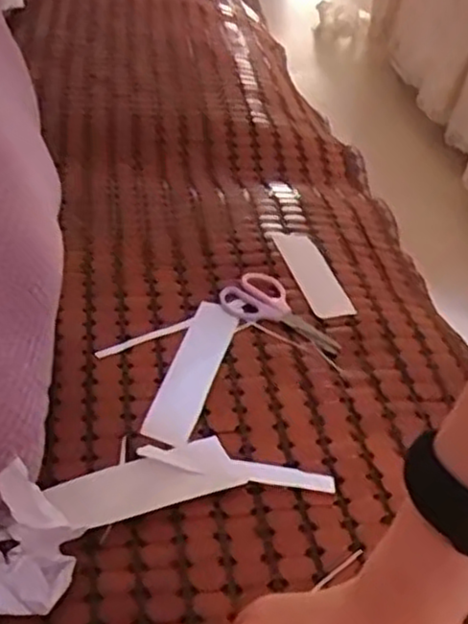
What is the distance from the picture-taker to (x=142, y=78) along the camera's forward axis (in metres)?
0.99

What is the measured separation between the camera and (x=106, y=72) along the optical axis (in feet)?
3.23

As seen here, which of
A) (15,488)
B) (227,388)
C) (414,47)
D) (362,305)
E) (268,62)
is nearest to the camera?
(15,488)

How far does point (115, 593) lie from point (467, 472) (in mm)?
238

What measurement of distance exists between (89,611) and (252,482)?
0.14 m

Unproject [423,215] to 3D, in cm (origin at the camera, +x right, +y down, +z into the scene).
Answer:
(41.4, -20.9, 166.8)

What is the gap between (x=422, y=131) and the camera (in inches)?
84.80

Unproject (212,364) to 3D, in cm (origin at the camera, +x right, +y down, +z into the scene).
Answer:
(-1.8, 4.3, 59.5)

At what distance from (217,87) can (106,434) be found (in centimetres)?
61.2

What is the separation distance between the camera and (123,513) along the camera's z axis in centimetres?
46.8

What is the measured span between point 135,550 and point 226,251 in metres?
0.34

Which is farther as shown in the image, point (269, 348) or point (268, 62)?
point (268, 62)

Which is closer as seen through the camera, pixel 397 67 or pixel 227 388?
pixel 227 388

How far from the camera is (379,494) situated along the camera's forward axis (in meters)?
0.51

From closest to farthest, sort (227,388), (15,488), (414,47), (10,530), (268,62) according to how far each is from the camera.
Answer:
(15,488) → (10,530) → (227,388) → (268,62) → (414,47)

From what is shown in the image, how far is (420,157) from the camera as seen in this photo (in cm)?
215.6

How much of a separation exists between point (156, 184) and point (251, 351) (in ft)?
0.94

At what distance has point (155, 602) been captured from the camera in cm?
43.5

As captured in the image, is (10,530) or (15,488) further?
(10,530)

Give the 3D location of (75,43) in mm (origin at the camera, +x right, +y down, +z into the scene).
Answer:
(-216, -362, 1021)

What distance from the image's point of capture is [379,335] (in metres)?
0.64

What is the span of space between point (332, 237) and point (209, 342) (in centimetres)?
20.6

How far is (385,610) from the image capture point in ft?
1.06
